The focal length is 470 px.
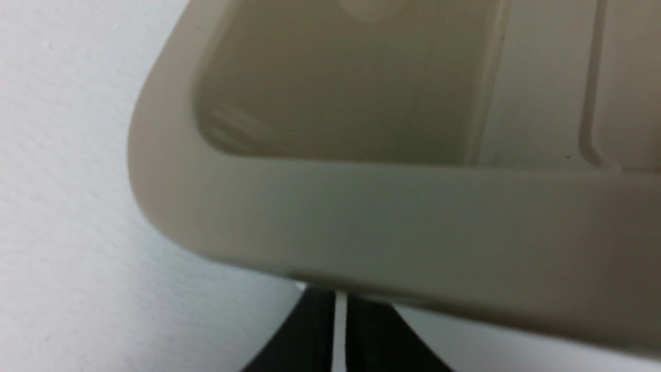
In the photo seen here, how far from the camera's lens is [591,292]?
0.063 meters

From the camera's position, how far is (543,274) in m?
0.067

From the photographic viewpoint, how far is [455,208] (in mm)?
78

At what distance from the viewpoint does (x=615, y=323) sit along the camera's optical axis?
0.061m

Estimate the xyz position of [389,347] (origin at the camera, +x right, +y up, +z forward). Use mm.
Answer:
(10, -27, 82)

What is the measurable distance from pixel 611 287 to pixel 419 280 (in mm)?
26

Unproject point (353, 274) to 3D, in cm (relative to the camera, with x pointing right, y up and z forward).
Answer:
(0.4, -1.4, 8.0)

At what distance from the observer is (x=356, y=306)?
9.9 centimetres

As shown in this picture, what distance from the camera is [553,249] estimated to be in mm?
68

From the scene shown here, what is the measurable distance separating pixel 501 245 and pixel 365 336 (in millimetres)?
32

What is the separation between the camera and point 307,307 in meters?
0.096

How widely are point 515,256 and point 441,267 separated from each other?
0.011 metres

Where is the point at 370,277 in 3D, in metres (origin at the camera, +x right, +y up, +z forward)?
(0.006, -0.014, 0.078)

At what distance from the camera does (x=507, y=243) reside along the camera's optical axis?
7.1 centimetres

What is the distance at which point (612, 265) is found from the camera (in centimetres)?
6.3
